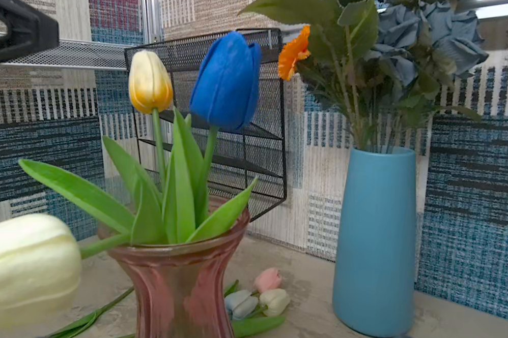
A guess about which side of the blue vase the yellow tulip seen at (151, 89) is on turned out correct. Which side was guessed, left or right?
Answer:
Left.
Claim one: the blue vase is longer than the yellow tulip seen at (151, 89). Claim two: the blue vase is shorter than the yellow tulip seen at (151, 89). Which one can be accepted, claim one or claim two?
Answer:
Claim one.
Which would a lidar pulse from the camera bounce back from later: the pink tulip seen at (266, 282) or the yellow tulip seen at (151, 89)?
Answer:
The pink tulip.
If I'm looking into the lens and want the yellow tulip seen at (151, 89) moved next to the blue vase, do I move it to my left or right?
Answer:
Left.
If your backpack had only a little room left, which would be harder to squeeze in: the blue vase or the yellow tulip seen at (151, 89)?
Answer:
The blue vase.
